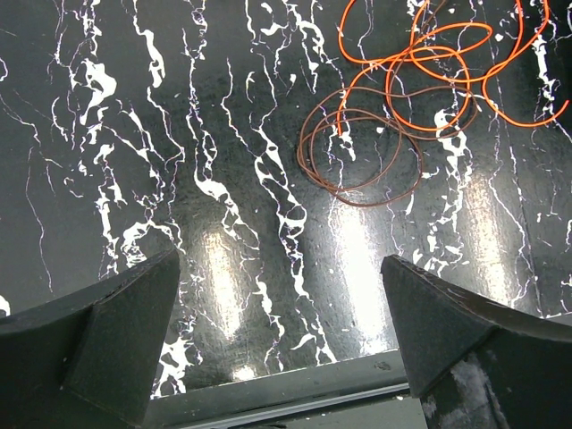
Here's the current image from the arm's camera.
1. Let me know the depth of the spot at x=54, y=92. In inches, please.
12.2
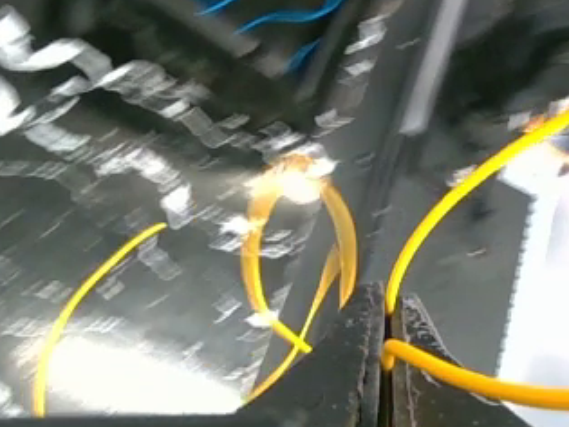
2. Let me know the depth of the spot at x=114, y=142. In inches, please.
16.5
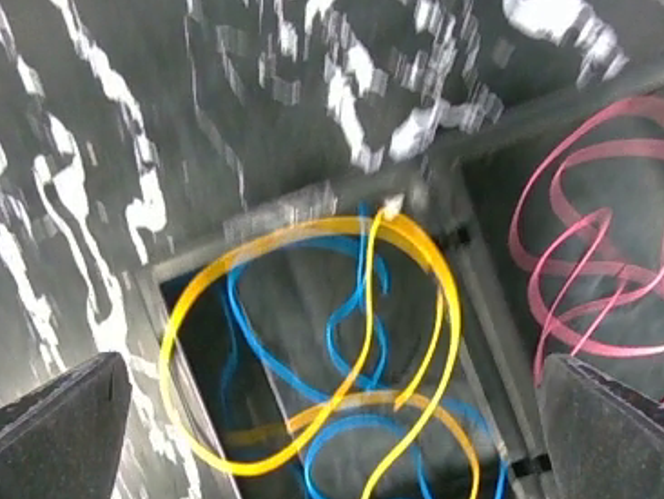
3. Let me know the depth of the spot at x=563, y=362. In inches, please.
5.4
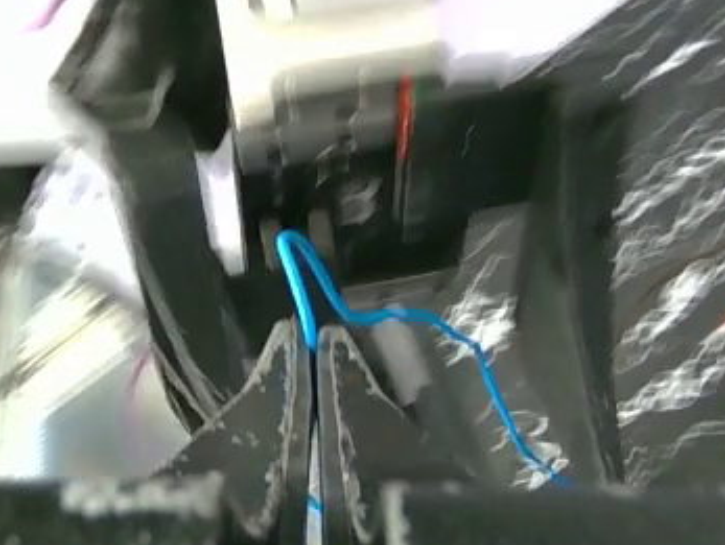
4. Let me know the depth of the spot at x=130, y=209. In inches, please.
7.7
